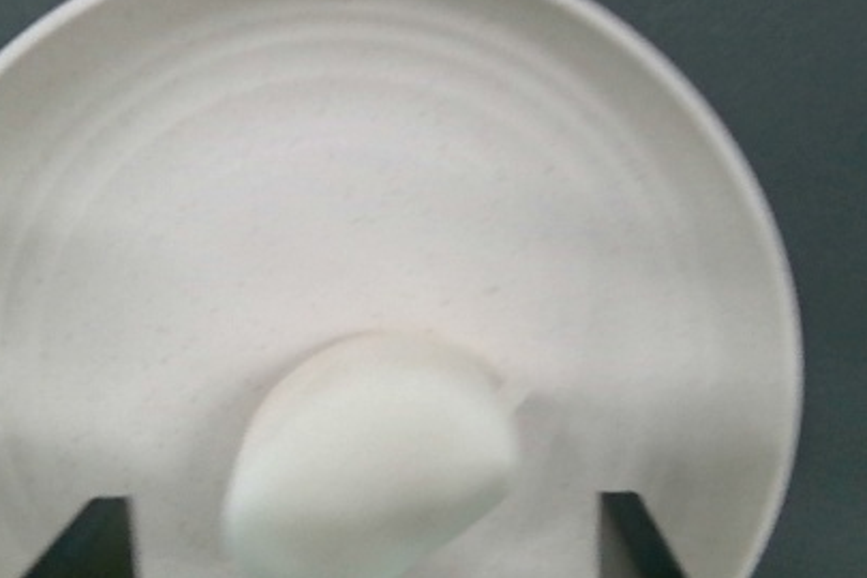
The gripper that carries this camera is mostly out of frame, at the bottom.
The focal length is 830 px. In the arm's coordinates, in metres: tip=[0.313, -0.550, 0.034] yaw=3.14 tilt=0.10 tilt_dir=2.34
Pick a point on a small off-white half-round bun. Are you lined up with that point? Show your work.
Small off-white half-round bun: at (367, 469)
Going straight down, the gripper lands at: (369, 494)
Gap right in the picture ≈ 0.000 m
Gap up in the picture ≈ 0.006 m
Picture right, in the arm's axes = (cos(yaw), sin(yaw)) = (cos(3.14), sin(3.14)) = (-1.000, 0.002)
Picture up, in the arm's axes = (-sin(yaw), cos(yaw)) = (-0.002, -1.000)
Move = gap right * picture right + gap up * picture up = 0.000 * (-1.000, 0.002) + 0.006 * (-0.002, -1.000) = (0.000, -0.006) m
Goal = tip + move = (0.313, -0.550) + (0.000, -0.006) = (0.313, -0.556) m
Length of the move = sqrt(0.000^2 + (-0.006)^2) = 0.006 m
Lined up (within 0.02 m)? 0.006 < 0.02, so yes
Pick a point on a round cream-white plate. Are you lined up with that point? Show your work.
Round cream-white plate: at (114, 251)
Going straight down, the gripper lands at: (369, 494)
Gap right in the picture ≈ -0.056 m
Gap up in the picture ≈ 0.056 m
Picture right, in the arm's axes = (cos(yaw), sin(yaw)) = (cos(3.14), sin(3.14)) = (-1.000, 0.002)
Picture up, in the arm's axes = (-sin(yaw), cos(yaw)) = (-0.002, -1.000)
Move = gap right * picture right + gap up * picture up = -0.056 * (-1.000, 0.002) + 0.056 * (-0.002, -1.000) = (0.056, -0.056) m
Goal = tip + move = (0.313, -0.550) + (0.056, -0.056) = (0.369, -0.606) m
Length of the move = sqrt(0.056^2 + (-0.056)^2) = 0.079 m
Lined up (within 0.02 m)? 0.079 >= 0.02, so no
